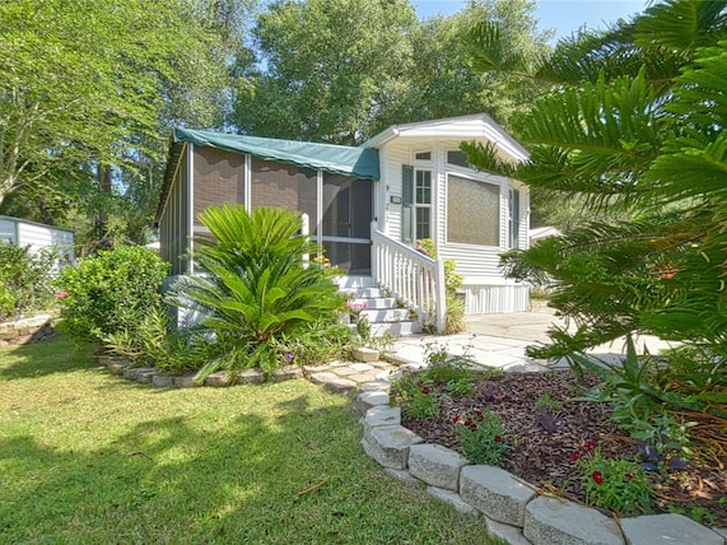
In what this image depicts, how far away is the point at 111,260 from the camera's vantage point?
15.9 feet

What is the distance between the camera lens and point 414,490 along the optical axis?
80.2 inches

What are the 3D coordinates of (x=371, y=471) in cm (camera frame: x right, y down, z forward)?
(5, 112, 223)

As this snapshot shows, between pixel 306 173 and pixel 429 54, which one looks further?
pixel 429 54

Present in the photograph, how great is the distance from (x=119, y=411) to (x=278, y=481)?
6.48 ft

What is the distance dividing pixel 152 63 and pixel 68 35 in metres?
2.90

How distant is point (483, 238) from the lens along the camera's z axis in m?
8.95

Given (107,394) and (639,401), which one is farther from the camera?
(107,394)

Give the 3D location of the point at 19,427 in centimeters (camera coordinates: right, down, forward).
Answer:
(-260, 117, 311)

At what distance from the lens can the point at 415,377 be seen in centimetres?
312

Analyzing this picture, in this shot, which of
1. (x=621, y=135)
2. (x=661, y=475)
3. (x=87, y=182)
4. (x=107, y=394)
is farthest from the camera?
(x=87, y=182)

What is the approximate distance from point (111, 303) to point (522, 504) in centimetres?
468

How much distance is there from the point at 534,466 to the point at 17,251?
1124cm

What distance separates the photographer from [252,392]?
3.69m

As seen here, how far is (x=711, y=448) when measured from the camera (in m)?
1.75

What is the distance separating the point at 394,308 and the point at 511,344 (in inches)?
77.0

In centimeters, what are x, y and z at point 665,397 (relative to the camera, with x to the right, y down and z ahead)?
(155, 64, 197)

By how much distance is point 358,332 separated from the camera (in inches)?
196

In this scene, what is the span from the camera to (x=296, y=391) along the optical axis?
12.0 feet

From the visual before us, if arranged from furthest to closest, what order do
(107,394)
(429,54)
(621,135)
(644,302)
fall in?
(429,54) → (107,394) → (644,302) → (621,135)

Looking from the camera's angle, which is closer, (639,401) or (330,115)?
(639,401)

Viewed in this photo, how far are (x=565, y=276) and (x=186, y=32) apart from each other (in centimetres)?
1276

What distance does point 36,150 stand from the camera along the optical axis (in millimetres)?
9358
